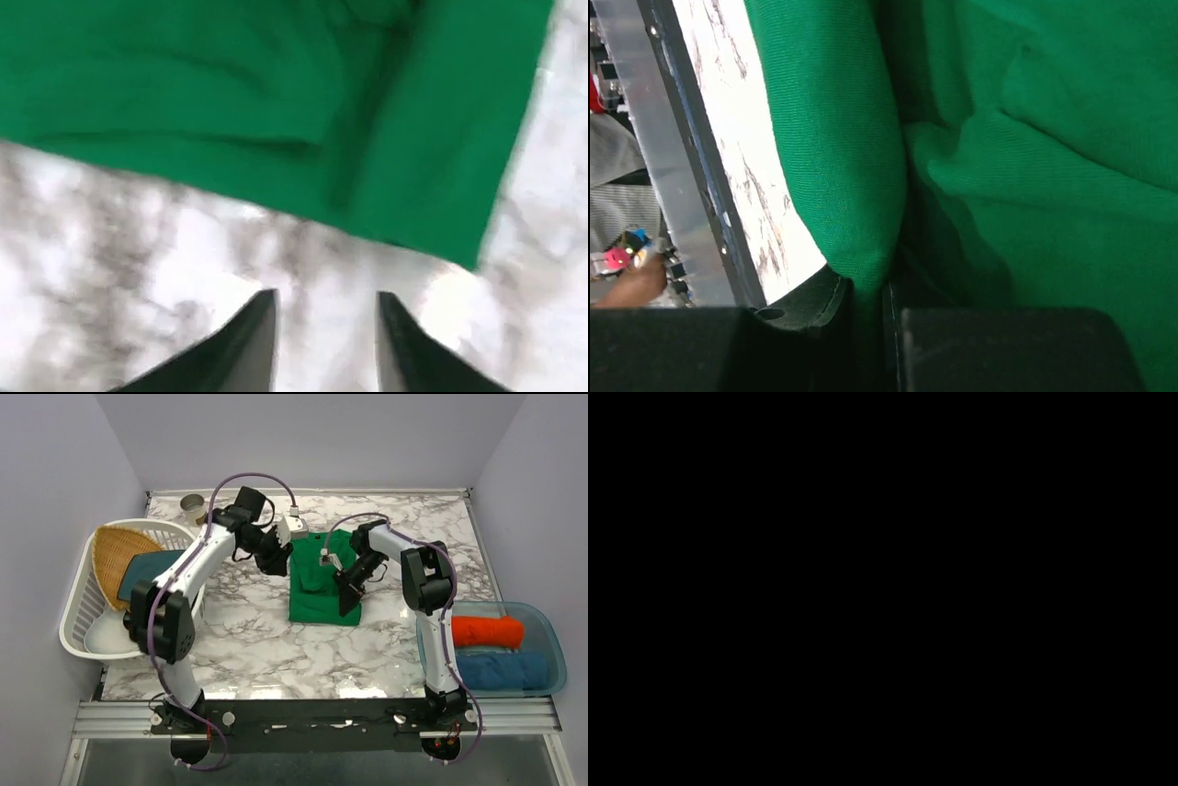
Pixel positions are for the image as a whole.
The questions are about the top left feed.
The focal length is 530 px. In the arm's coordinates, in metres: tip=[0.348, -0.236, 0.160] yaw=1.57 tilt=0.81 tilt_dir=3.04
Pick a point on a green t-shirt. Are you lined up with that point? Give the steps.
Green t-shirt: at (252, 80)
Spot straight below the gripper: (312, 254)
Offset right in the image ≈ -0.031 m
Offset up in the image ≈ 0.090 m
Image right, in the arm's axes = (cos(yaw), sin(yaw)) = (cos(1.57), sin(1.57)) = (0.001, 1.000)
Image up, in the arm's axes = (-sin(yaw), cos(yaw)) = (-1.000, 0.001)
Move = offset right · image right + offset up · image up = -0.031 · (0.001, 1.000) + 0.090 · (-1.000, 0.001) = (-0.090, -0.031) m
New position = tip + move = (0.348, -0.236) + (-0.090, -0.031) = (0.258, -0.267) m
Length of the move = √((-0.090)² + (-0.031)²) = 0.095 m
Lined up (within 0.02 m)? 0.095 ≥ 0.02, so no
